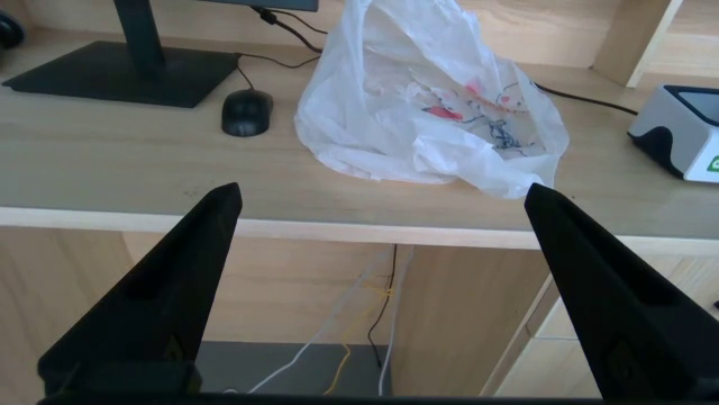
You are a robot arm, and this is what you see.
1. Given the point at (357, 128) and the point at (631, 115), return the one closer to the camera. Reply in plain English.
The point at (357, 128) is in front.
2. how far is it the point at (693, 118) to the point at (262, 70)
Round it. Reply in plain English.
~53 centimeters
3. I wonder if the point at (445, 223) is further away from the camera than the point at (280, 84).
No
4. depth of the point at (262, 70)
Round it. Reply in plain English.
Looks like 55 centimeters.
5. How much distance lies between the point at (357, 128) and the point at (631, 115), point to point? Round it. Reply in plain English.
Estimated: 44 centimeters.
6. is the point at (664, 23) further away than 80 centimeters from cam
No
